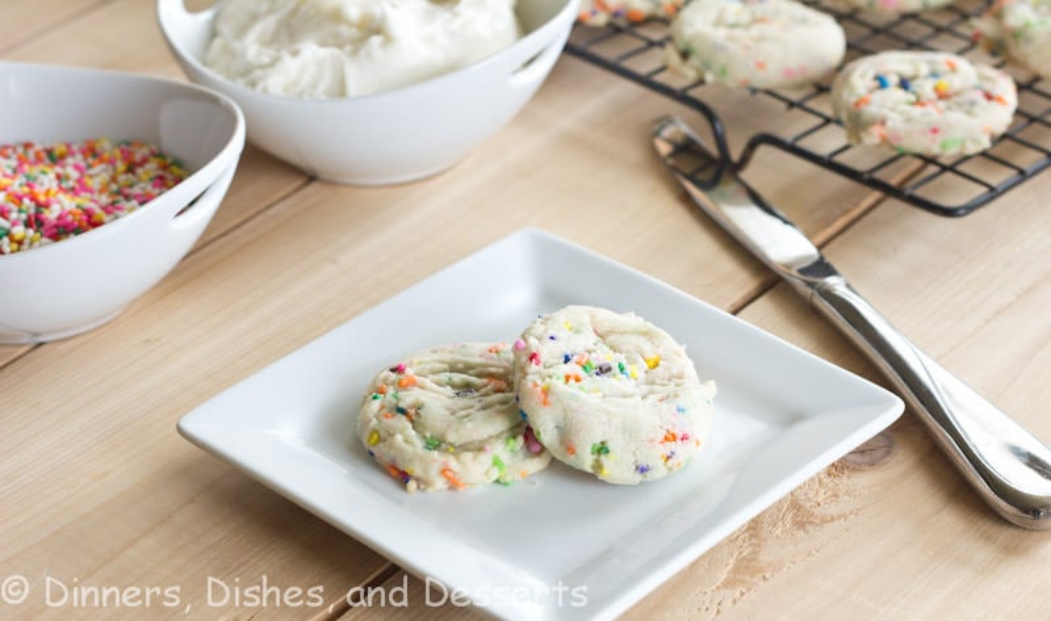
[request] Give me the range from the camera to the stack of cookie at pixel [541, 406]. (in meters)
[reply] 0.491 m.
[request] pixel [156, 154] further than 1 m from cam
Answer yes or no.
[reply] no
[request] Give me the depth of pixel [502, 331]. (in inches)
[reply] Approximately 22.4 in.
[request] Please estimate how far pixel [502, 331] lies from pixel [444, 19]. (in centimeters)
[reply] Best guess: 13.2 cm.
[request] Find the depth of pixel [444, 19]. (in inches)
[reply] Pixel [444, 19] sits about 25.3 in away.
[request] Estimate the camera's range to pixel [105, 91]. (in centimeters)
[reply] That's 64.9 cm.
